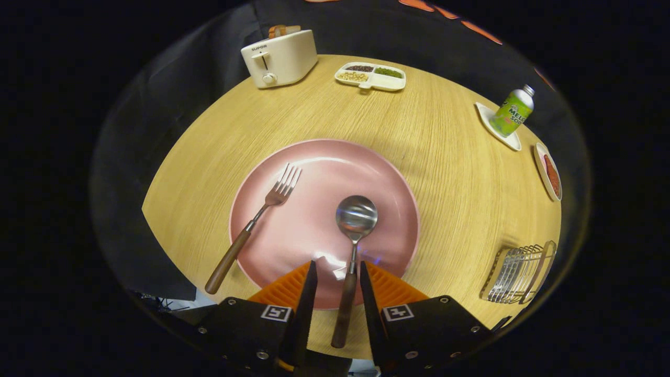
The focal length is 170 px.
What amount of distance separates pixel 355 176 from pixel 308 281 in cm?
14.2

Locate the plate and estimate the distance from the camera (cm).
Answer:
(390, 180), 19.1 cm

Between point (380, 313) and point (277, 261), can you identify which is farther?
point (277, 261)

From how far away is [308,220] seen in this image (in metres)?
0.19

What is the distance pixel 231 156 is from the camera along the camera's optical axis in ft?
0.77

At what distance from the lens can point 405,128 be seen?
237 mm

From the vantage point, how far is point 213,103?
1.006 ft

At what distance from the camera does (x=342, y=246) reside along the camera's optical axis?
17.7 cm

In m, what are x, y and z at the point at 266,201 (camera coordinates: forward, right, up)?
(0.188, -0.085, -0.008)

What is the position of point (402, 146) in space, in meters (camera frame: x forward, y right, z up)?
(0.224, 0.091, 0.081)

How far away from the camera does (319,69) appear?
0.32 metres

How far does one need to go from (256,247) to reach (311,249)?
6.6 centimetres

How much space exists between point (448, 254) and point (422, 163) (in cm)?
14.2

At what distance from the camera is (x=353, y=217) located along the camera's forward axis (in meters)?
0.17

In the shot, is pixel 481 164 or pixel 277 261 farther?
pixel 481 164

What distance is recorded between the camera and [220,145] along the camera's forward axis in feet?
0.80

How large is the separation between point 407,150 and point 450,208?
0.359ft

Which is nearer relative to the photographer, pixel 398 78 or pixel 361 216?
pixel 361 216
